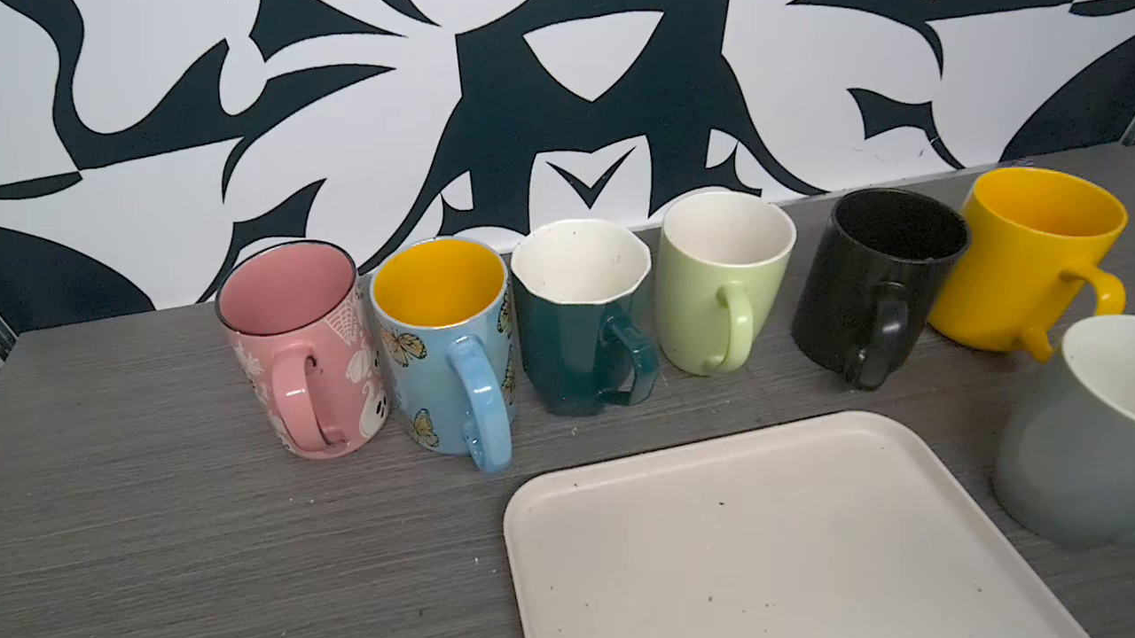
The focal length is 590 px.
If the yellow mug at 1046,254 slides right in the image, does the sideways gap between it and the butterfly mug at 437,291 get smaller? no
If the yellow mug at 1046,254 and the butterfly mug at 437,291 got mixed up and traded places, where would the butterfly mug at 437,291 sit relative to the yellow mug at 1046,254 afterward, right or left? right
